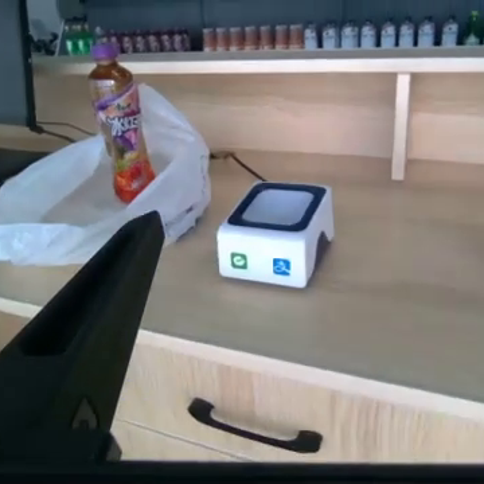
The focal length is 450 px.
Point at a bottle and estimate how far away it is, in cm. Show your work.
Pixel: (112, 86)
Opposite edges: (100, 126), (139, 118)
Apparent size = √((139 − 100)² + (126 − 118)²) = 40 px
Actual size ≈ 5.2 cm
Distance = focal length × actual size ÷ apparent size = 450 × 5.2 ÷ 40 = 58.5 cm
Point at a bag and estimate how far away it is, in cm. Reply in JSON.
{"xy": [58, 213], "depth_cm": 59.4}
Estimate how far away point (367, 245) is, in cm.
50.4
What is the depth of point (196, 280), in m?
0.461
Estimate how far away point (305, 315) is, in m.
0.403
